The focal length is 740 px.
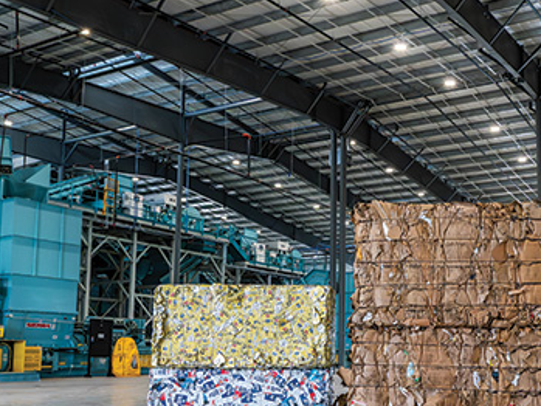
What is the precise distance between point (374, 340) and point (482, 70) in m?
13.1

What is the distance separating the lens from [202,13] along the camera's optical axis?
1699 cm

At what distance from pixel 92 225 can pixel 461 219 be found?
21.4 meters

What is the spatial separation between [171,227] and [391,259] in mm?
23046

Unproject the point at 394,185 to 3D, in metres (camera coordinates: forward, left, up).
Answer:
(28.86, -4.96, 0.69)

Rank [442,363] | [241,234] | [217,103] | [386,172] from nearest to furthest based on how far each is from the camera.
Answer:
[442,363]
[217,103]
[386,172]
[241,234]

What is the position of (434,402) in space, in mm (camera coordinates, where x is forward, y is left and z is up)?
(7459, -1721, -2081)

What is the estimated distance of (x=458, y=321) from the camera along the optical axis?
7.52 metres

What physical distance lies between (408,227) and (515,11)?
368 inches

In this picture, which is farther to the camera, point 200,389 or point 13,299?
point 13,299

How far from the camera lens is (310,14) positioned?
1680 cm

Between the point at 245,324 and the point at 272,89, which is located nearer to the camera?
the point at 245,324

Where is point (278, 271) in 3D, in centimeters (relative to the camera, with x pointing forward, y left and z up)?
(3607, -48, -339)

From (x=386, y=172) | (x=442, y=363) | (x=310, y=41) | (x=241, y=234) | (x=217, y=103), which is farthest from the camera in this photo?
(x=241, y=234)

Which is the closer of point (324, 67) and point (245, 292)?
point (245, 292)

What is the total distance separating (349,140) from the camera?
22.6 metres

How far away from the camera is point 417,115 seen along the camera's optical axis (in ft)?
73.4

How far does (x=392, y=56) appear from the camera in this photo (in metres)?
18.7

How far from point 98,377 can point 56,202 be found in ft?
21.8

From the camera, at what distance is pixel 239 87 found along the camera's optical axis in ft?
61.7

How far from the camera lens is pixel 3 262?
77.4ft

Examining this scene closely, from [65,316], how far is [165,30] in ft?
39.9

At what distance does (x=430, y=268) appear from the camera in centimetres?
772
